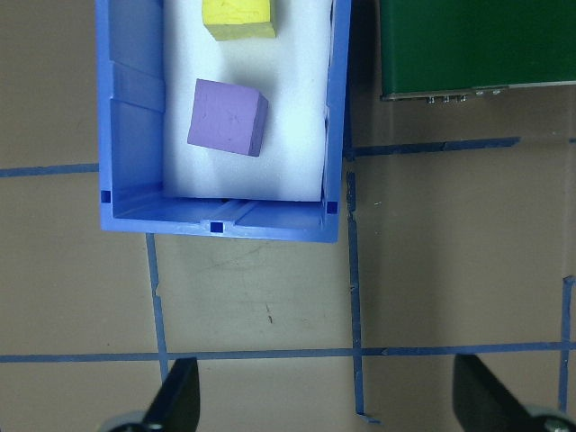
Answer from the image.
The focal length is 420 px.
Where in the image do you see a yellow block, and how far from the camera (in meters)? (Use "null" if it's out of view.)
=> column 238, row 18, 0.368 meters
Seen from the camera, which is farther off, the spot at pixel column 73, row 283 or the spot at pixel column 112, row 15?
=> Between the spot at pixel column 73, row 283 and the spot at pixel column 112, row 15, the more distant from the lens is the spot at pixel column 73, row 283.
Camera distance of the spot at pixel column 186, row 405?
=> The spot at pixel column 186, row 405 lies at roughly 0.125 meters from the camera.
